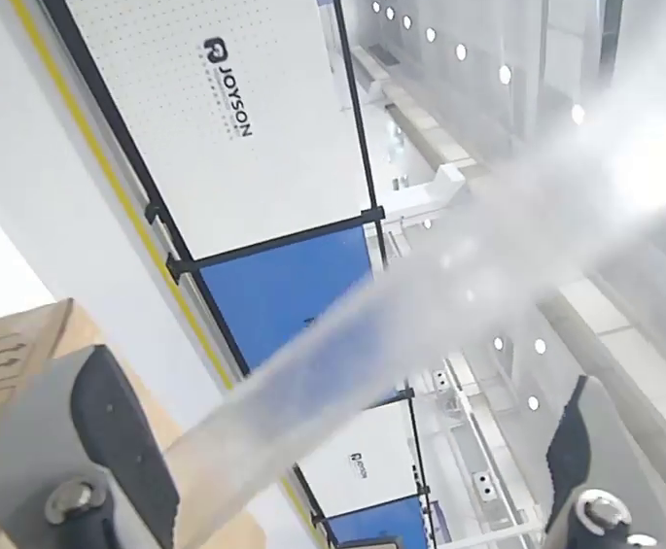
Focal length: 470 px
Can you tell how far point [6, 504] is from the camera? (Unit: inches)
about 2.9 inches

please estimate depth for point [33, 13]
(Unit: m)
about 1.894 meters

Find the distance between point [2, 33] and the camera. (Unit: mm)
about 1669 millimeters

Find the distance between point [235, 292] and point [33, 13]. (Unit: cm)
about 143.1 centimeters

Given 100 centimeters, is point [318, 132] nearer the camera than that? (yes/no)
no

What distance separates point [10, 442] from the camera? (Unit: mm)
about 79 millimeters

